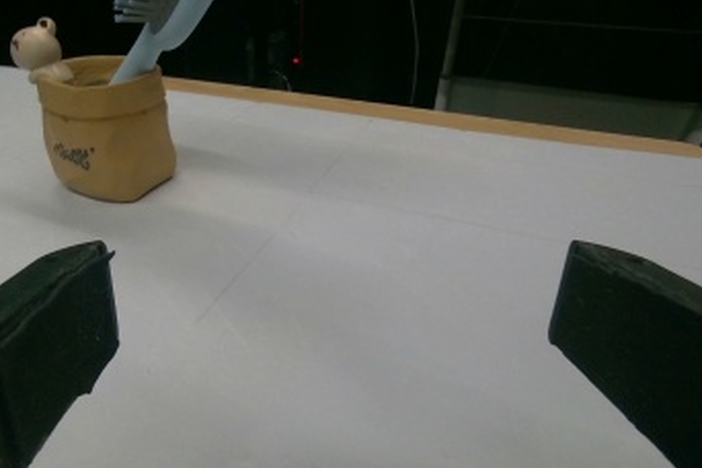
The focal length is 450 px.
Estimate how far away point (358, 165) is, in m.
0.335
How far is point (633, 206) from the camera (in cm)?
28.0
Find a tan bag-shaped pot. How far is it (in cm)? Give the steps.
Location: (109, 146)
Edges: (44, 139), (167, 119)
Apparent size = √((167 - 44)² + (139 - 119)²) = 125 px
Physical size ≈ 7.9 cm
Distance = focal length · physical size / apparent size = 450 · 7.9 / 125 = 28.4 cm
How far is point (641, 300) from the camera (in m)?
0.072
